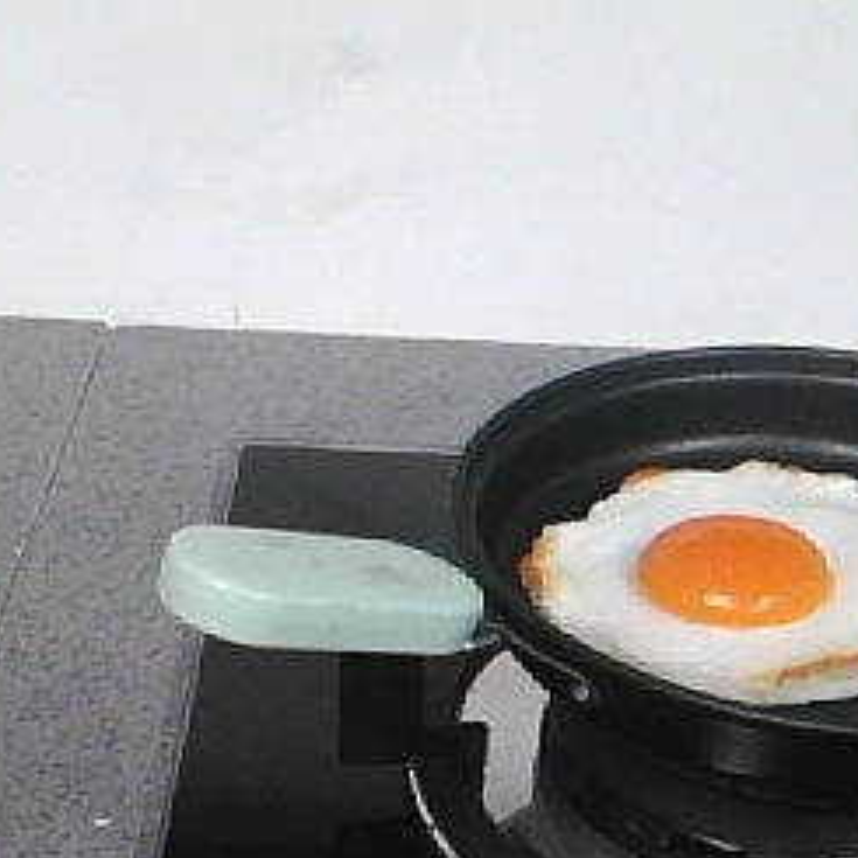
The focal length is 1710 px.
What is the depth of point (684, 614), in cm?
37.4
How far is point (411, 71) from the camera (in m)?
0.608
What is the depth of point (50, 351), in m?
0.644
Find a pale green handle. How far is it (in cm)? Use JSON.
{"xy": [260, 586], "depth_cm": 29.9}
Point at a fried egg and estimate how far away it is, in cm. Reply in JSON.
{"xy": [751, 583], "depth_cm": 37.9}
